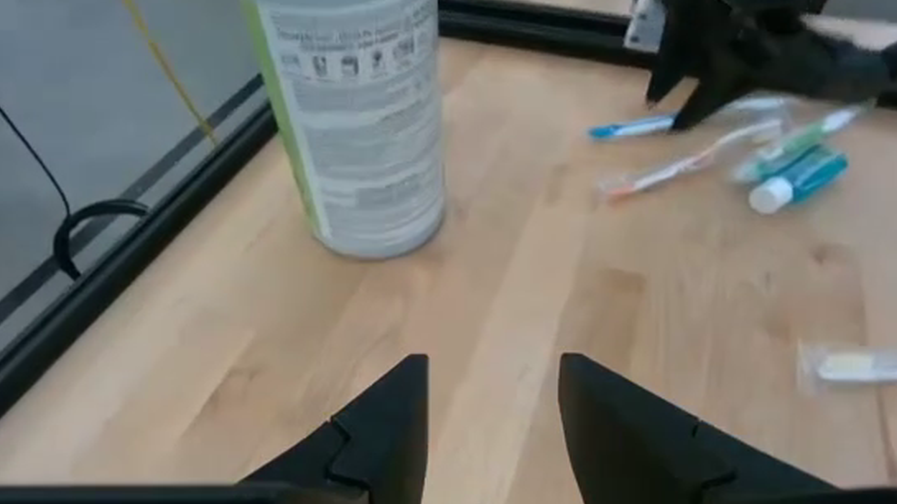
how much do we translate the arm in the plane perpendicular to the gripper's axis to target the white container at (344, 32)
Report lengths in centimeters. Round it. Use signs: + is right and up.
(-6, 8)
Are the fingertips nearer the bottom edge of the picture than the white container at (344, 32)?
yes
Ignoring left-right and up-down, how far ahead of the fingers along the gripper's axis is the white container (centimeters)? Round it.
19
